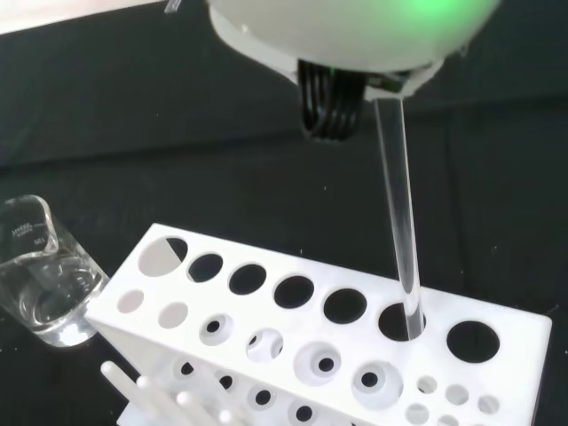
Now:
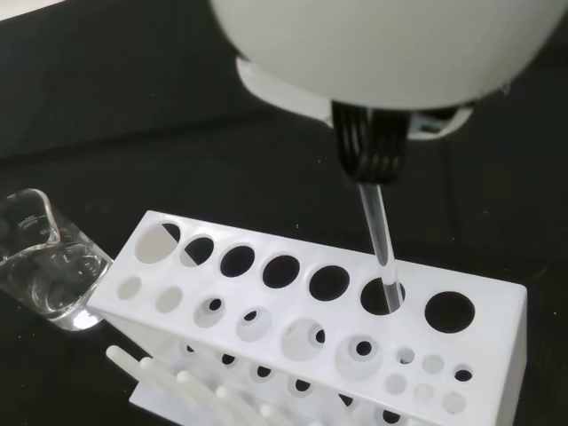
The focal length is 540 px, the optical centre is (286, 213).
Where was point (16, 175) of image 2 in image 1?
[8, 184]
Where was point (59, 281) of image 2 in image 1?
[51, 293]
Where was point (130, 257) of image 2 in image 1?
[133, 270]
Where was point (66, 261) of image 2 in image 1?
[59, 272]
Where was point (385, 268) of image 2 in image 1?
[409, 292]
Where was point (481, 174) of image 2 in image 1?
[490, 209]
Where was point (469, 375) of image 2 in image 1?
[495, 408]
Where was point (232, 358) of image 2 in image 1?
[230, 383]
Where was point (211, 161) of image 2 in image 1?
[214, 182]
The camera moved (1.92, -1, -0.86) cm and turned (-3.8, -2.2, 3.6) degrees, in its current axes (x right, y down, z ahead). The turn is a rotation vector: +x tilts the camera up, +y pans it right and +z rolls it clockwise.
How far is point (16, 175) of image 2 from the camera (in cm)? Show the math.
Same point in image 1: (8, 184)
Lens distortion: small
Without the rotation = (8, 184) rotated by (3.8, 2.2, -3.6) degrees = (30, 165)
Disparity in x = 30 - 16 = 14 px
Pixels from centre = 30 - 286 = -256 px
Depth = (focal length * move right - pixels from centre * move ahead) / disparity = (540 * 1.92 - (-256) * (-0.86)) / 14 = (1036.8 - 220.16) / 14 = 816.64 / 14 = 58.3 cm
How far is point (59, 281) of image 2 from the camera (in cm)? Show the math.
Same point in image 1: (51, 293)
Lens distortion: small
Without the rotation = (51, 293) rotated by (3.8, 2.2, -3.6) degrees = (81, 269)
Disparity in x = 81 - 59 = 22 px
Pixels from centre = 81 - 286 = -205 px
Depth = (focal length * move right - pixels from centre * move ahead) / disparity = (540 * 1.92 - (-205) * (-0.86)) / 22 = (1036.8 - 176.3) / 22 = 860.5 / 22 = 39.1 cm
